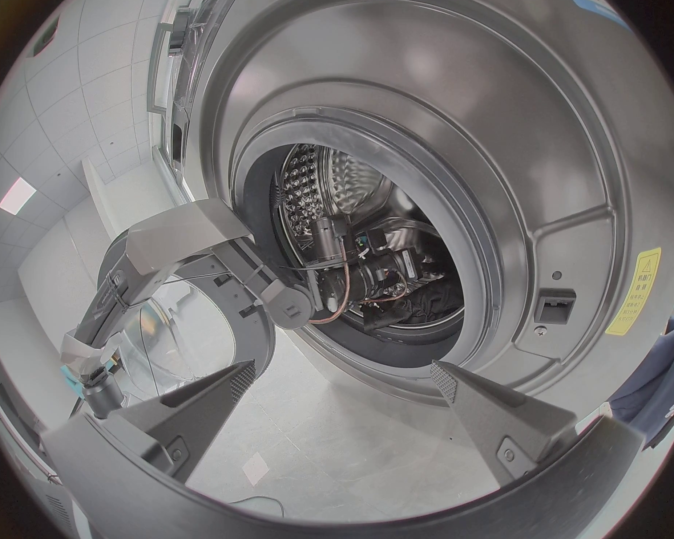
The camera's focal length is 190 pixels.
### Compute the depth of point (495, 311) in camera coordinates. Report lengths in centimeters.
about 9.1 cm

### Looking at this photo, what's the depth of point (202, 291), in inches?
about 12.0 in

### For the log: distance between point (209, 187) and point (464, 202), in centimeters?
about 31.8 cm

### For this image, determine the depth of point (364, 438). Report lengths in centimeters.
about 39.8 cm

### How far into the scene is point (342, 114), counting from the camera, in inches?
about 3.1 in

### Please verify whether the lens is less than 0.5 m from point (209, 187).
yes

